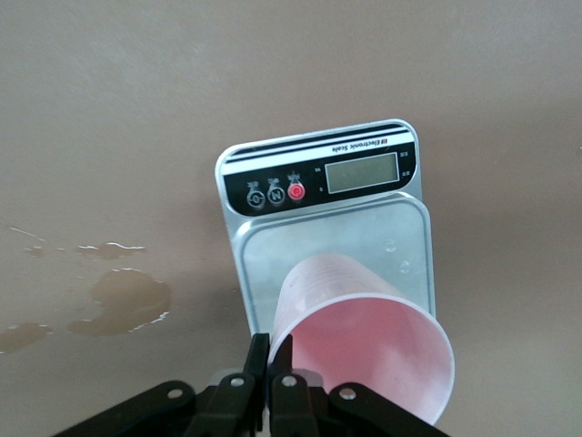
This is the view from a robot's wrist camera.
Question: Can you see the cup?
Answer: yes

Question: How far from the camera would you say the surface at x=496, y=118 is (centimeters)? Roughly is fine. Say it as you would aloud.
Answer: twenty-eight centimetres

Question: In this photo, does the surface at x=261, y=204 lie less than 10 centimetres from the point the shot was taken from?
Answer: no

